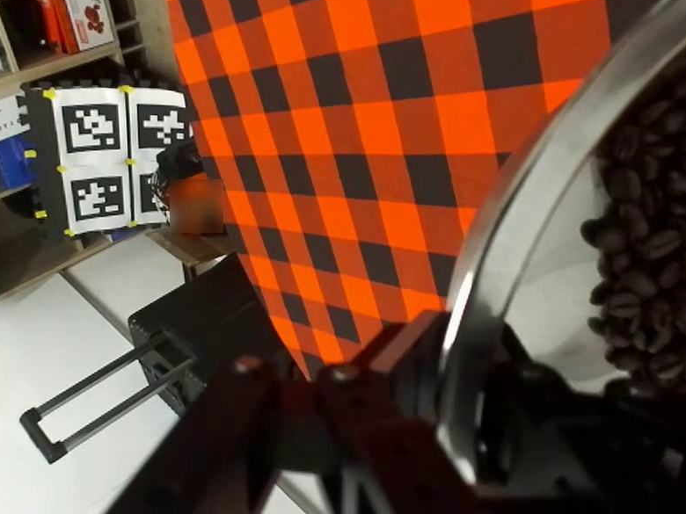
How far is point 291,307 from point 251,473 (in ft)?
2.154

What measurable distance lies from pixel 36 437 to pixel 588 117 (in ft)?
5.647

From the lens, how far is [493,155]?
0.426 m

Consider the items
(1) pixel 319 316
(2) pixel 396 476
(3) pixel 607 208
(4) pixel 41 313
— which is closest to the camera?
(2) pixel 396 476

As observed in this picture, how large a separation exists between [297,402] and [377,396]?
0.015 m

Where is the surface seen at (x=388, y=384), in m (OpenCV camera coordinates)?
(0.009, 0.024, 0.124)

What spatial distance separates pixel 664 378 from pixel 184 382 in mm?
1621

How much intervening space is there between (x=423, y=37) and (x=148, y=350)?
1509 millimetres

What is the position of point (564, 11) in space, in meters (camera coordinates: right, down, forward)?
(0.116, -0.129, 0.347)

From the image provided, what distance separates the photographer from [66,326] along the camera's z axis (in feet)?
7.913

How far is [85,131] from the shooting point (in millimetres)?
1859

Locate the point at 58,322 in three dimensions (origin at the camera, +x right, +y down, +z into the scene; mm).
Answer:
(-1088, 253, 2428)

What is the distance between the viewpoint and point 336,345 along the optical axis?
708 millimetres

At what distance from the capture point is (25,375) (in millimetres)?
2225

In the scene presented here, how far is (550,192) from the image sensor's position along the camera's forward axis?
0.419ft

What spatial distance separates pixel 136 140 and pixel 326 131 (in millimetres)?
1563

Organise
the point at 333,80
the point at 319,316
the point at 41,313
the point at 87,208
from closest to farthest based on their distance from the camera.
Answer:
1. the point at 333,80
2. the point at 319,316
3. the point at 87,208
4. the point at 41,313

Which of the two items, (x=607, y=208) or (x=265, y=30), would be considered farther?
(x=265, y=30)

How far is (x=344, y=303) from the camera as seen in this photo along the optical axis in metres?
0.656

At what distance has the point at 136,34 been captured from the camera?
7.329 feet

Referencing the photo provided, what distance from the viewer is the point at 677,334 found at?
17.9 centimetres

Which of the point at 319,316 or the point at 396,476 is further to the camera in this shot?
the point at 319,316

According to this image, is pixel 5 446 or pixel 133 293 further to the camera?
pixel 133 293
